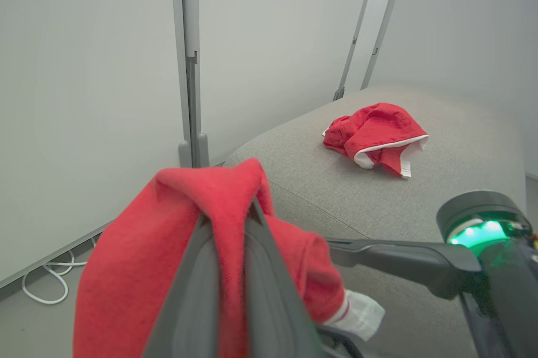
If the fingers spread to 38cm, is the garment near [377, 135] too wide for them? no
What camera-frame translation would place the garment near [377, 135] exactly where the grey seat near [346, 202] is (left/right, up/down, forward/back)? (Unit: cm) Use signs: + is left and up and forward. [5.8, -11.4, -0.8]
